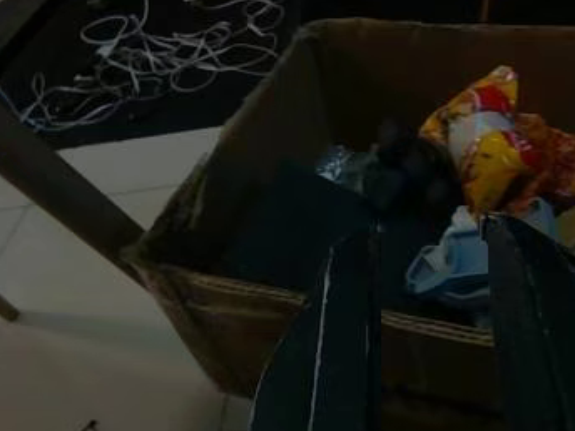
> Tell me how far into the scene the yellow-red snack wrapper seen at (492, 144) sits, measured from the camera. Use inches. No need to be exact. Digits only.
20
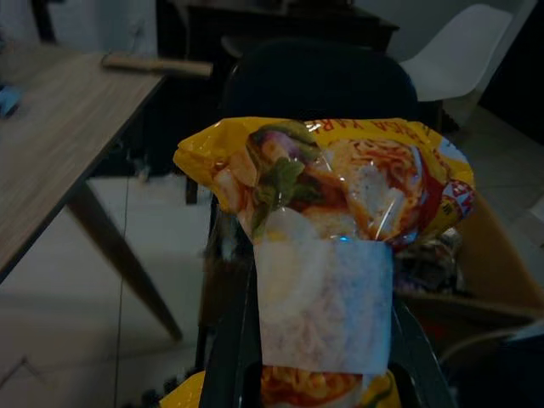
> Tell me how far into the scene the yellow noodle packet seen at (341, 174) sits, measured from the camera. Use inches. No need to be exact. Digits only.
3
